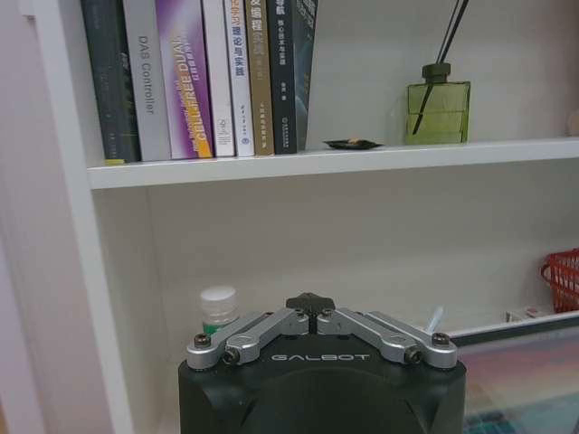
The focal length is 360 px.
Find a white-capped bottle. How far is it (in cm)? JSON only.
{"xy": [217, 308], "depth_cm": 35.0}
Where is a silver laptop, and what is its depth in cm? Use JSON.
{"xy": [525, 380], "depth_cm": 28.5}
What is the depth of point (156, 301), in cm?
49.2
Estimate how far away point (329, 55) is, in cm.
51.1
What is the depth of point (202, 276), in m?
0.542
